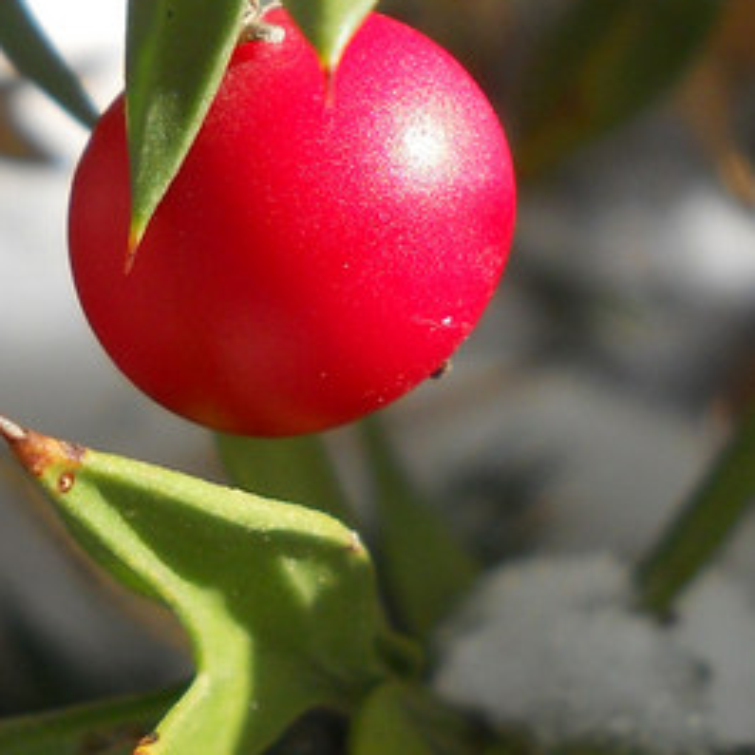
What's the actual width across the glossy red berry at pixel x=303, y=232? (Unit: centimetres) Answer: Probably around 1.2 centimetres.
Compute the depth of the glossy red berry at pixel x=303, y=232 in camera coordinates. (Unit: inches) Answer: Roughly 3.4 inches.
